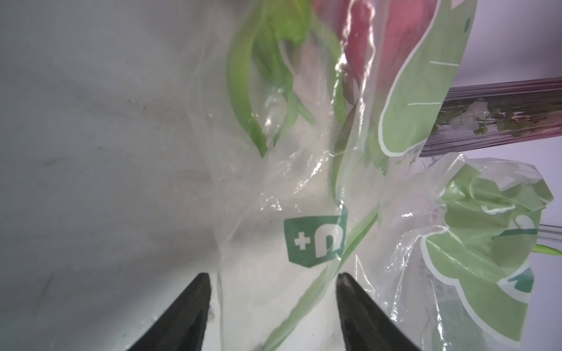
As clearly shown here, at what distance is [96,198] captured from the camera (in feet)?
0.27

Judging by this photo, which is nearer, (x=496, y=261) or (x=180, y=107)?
(x=180, y=107)

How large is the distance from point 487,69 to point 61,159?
0.48 metres

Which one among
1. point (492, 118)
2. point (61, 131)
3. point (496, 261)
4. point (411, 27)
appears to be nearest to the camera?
point (61, 131)

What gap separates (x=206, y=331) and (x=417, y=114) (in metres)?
0.20

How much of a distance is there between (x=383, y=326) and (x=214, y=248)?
89mm

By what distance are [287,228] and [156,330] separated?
61 millimetres

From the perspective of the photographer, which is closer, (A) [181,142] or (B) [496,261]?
(A) [181,142]

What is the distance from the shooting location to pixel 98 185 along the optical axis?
0.08 metres

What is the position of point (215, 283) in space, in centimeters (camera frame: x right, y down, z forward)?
(-3.6, 6.1, 11.7)

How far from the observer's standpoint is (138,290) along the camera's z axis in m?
0.09

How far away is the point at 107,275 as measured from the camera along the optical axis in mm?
85

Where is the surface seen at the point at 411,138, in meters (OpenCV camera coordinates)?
(0.115, -0.027, 0.167)

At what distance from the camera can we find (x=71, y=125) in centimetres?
7.7

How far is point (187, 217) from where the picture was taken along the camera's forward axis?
106 millimetres

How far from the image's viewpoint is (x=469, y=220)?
0.17 m

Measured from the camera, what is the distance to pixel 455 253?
174mm

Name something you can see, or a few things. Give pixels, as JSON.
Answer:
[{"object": "green zip strip", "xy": [307, 300]}]
